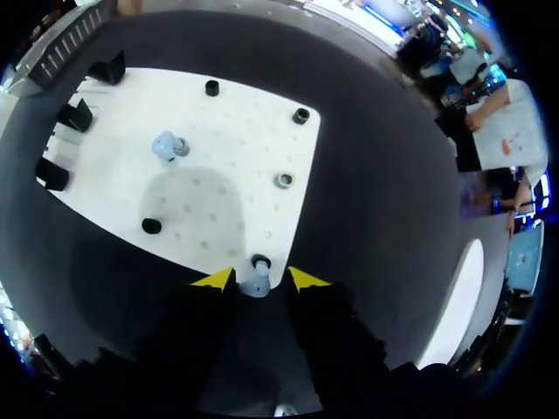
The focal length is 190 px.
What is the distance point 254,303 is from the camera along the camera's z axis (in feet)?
0.415

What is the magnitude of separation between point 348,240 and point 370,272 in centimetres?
4.6

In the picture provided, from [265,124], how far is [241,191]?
0.194ft

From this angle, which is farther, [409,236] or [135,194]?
[409,236]

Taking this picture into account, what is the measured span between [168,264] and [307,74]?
226mm

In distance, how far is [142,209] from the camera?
0.113 metres

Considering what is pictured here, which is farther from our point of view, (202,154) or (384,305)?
(384,305)

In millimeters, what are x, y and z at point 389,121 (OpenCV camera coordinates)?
(154, -105, 182)

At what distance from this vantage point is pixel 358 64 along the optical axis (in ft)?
0.627

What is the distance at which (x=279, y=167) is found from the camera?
0.454 feet

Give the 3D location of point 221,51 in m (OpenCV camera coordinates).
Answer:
(-0.052, -0.168, 0.149)

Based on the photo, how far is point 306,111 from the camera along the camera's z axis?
5.40 inches

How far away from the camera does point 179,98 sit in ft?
0.421

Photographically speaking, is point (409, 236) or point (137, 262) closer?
point (137, 262)

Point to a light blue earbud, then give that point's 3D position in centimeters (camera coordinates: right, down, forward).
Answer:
[254, 283], at (-0.7, 4.3, 9.3)

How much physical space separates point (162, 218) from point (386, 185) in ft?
0.682

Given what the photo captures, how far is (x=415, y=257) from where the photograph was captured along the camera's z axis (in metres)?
0.165

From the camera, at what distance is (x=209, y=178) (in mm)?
126
